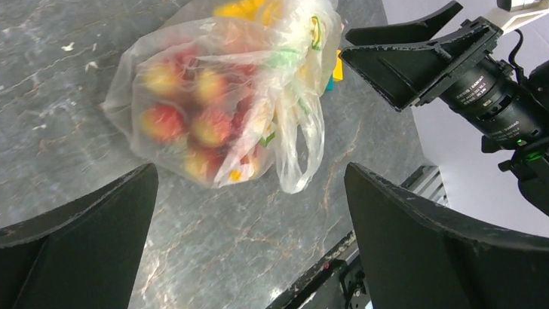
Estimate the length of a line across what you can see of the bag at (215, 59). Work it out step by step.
True span ≈ 20.6 cm
Edges: (130, 47), (330, 77)
Span in the image = √((330 − 130)² + (77 − 47)²) = 202 px
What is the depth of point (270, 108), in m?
0.307
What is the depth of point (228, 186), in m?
0.389
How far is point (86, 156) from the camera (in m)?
0.297
